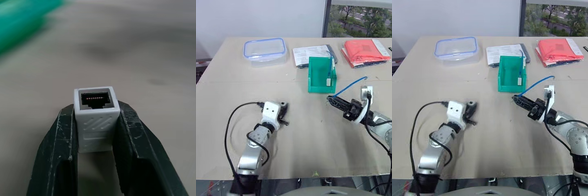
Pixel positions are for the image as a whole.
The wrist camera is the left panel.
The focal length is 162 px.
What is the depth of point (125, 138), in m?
0.06
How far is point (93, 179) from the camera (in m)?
0.08
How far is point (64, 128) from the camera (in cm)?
6.8
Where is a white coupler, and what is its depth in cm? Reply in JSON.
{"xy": [96, 119], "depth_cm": 7.3}
